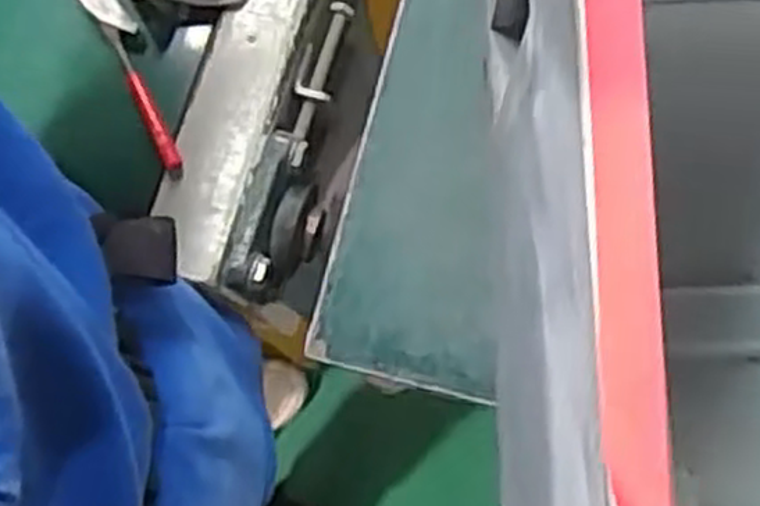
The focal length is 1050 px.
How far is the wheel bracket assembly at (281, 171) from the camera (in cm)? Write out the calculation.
Edges: (350, 3), (246, 302)
Actual size ≈ 18.5 cm
Size in the image = sqrt((350 - 246)^2 + (302 - 3)^2) = 317 px
Depth = focal length * actual size / size in the image = 1050 * 18.5 / 317 = 61.3 cm
